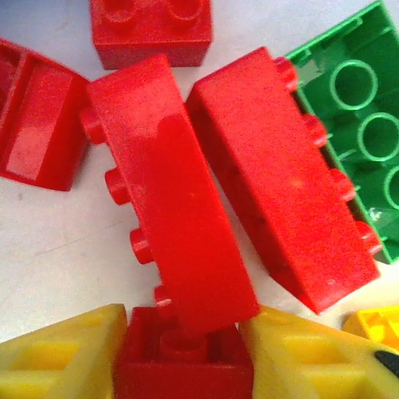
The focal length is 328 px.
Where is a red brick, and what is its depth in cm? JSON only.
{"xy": [182, 366], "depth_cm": 7.2}
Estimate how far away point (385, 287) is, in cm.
11.3
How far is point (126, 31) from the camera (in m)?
0.082
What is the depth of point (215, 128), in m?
0.075
